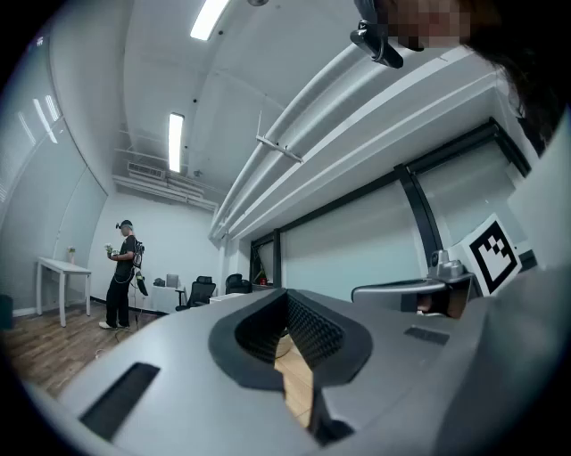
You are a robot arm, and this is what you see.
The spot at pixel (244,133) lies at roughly 6.6 feet from the camera.
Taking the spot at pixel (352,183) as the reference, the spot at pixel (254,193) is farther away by 1.6 feet.
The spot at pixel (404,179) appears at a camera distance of 2.5 feet.
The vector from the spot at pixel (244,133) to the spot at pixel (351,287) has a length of 8.8 feet.
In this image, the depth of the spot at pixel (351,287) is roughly 3.5 feet.
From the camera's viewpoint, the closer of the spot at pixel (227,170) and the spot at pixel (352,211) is the spot at pixel (352,211).
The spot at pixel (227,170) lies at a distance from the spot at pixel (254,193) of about 6.0 feet.
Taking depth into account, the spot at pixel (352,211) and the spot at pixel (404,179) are 1.8 feet apart.
